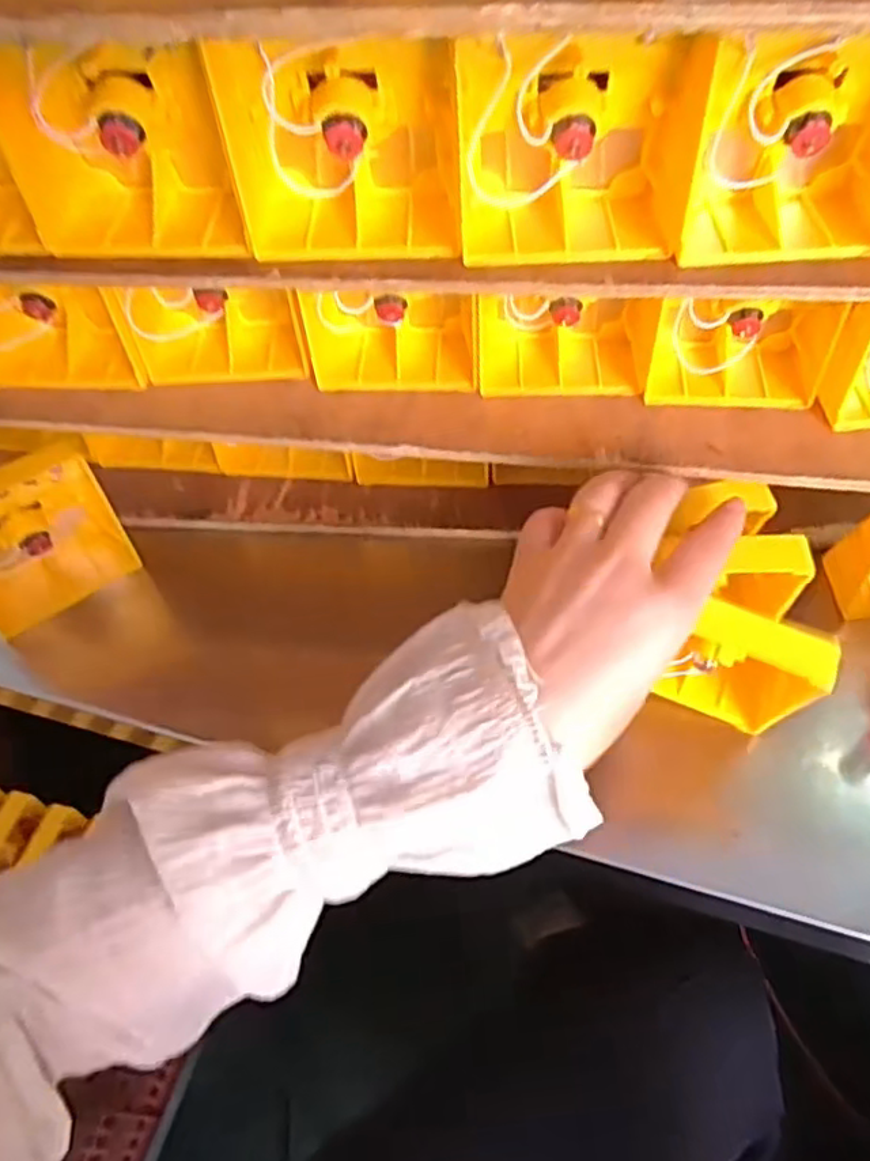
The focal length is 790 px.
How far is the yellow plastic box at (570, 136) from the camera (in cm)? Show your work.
Edges: (454, 46), (687, 46)
Actual size ~ 8.7 cm
Size in pixels = 687 - 454 = 233 px
Distance from the camera = focal length * actual size / size in pixels = 790 * 8.7 / 233 = 29.5 cm
